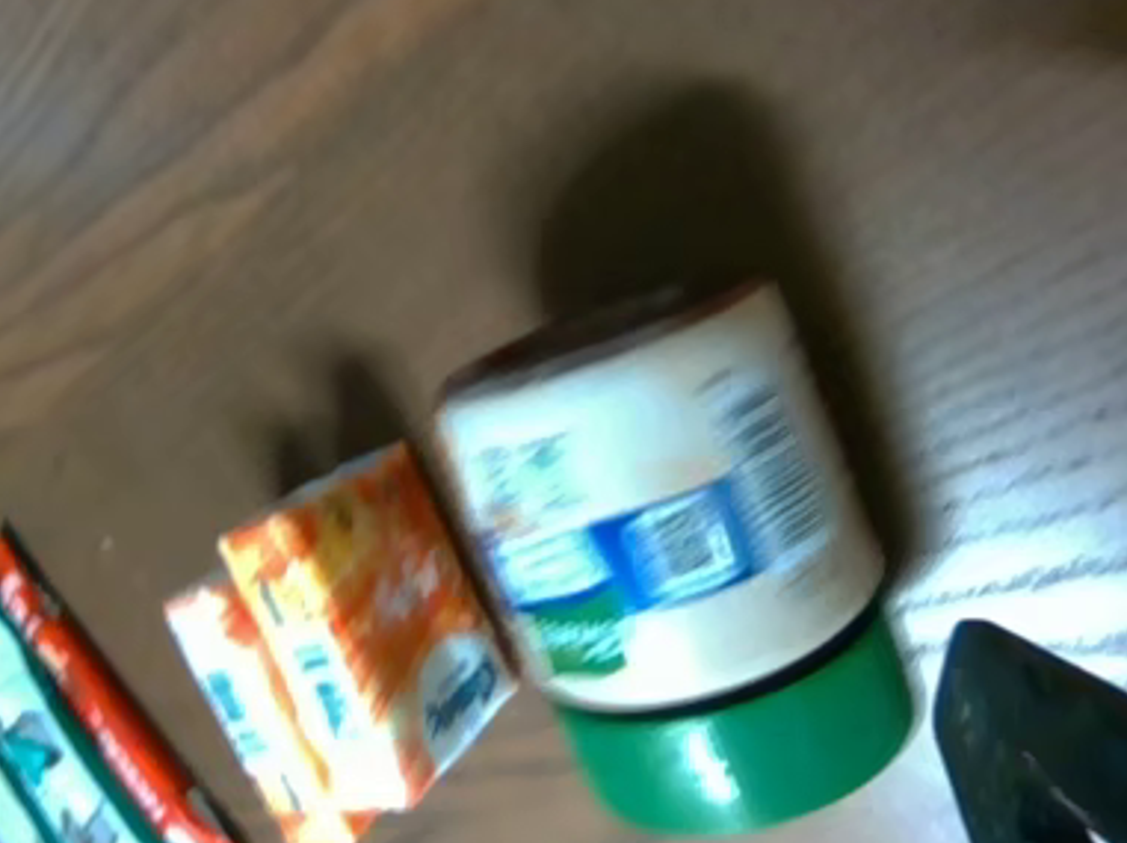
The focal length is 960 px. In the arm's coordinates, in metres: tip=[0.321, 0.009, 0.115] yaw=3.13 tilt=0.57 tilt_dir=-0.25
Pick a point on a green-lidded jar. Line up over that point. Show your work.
Green-lidded jar: pixel (661, 510)
Spot straight below the gripper: (678, 478)
Gap right in the image ≈ -0.002 m
Gap up in the image ≈ -0.005 m
Image right, in the arm's axes = (cos(yaw), sin(yaw)) = (cos(3.13), sin(3.13)) = (-1.000, 0.012)
Image up, in the arm's axes = (-sin(yaw), cos(yaw)) = (-0.012, -1.000)
Move = gap right · image right + gap up · image up = -0.002 · (-1.000, 0.012) + (-0.005) · (-0.012, -1.000) = (0.002, 0.005) m
New position = tip + move = (0.321, 0.009) + (0.002, 0.005) = (0.323, 0.014) m
Distance to move = √(0.002² + 0.005²) = 0.005 m
Lined up before moving (within 0.02 m)? 0.005 < 0.02, so yes
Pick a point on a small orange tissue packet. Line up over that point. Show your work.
Small orange tissue packet: pixel (344, 563)
Spot straight below the gripper: (678, 478)
Gap right in the image ≈ -0.081 m
Gap up in the image ≈ -0.047 m
Image right, in the arm's axes = (cos(yaw), sin(yaw)) = (cos(3.13), sin(3.13)) = (-1.000, 0.012)
Image up, in the arm's axes = (-sin(yaw), cos(yaw)) = (-0.012, -1.000)
Move = gap right · image right + gap up · image up = -0.081 · (-1.000, 0.012) + (-0.047) · (-0.012, -1.000) = (0.082, 0.046) m
New position = tip + move = (0.321, 0.009) + (0.082, 0.046) = (0.403, 0.055) m
Distance to move = √(0.082² + 0.046²) = 0.094 m
Lined up before moving (within 0.02 m)? 0.094 ≥ 0.02, so no
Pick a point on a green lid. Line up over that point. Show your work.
Green lid: pixel (720, 770)
Spot straight below the gripper: (678, 478)
Gap right in the image ≈ 0.013 m
Gap up in the image ≈ -0.049 m
Image right, in the arm's axes = (cos(yaw), sin(yaw)) = (cos(3.13), sin(3.13)) = (-1.000, 0.012)
Image up, in the arm's axes = (-sin(yaw), cos(yaw)) = (-0.012, -1.000)
Move = gap right · image right + gap up · image up = 0.013 · (-1.000, 0.012) + (-0.049) · (-0.012, -1.000) = (-0.012, 0.049) m
New position = tip + move = (0.321, 0.009) + (-0.012, 0.049) = (0.309, 0.058) m
Distance to move = √((-0.012)² + 0.049²) = 0.050 m
Lined up before moving (within 0.02 m)? 0.050 ≥ 0.02, so no
